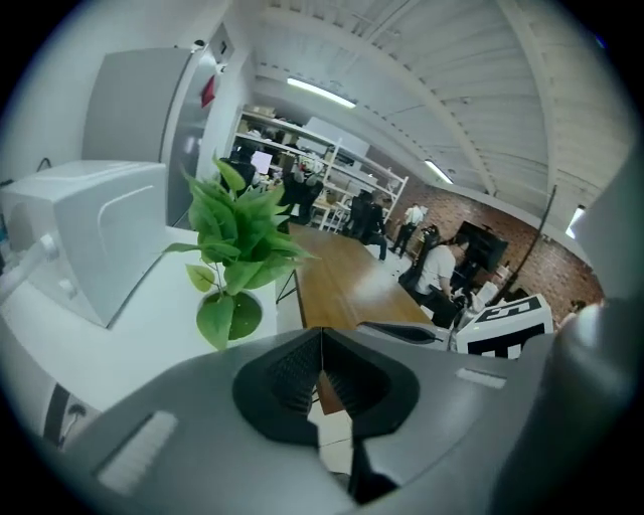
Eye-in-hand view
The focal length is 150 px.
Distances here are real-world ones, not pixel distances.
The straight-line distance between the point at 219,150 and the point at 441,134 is 4.27 m.
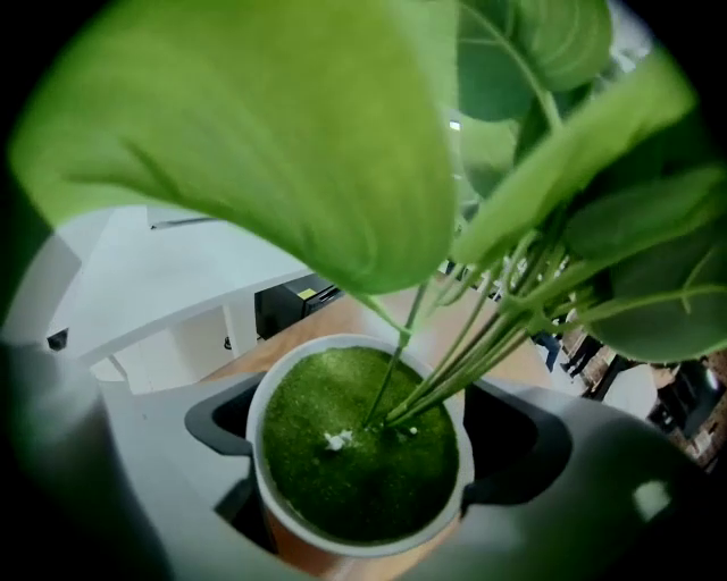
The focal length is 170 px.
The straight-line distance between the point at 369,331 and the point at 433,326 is 0.15 m.
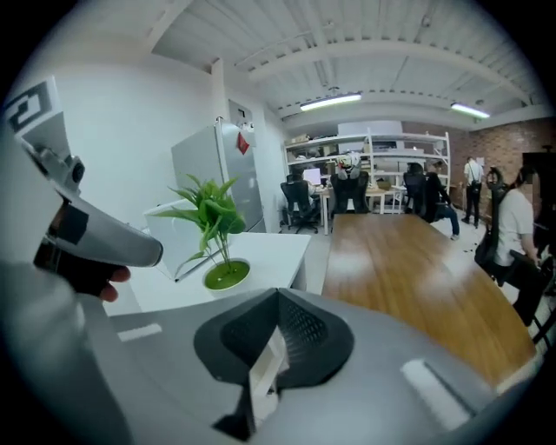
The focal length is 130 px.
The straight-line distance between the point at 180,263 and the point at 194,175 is 0.71 m.
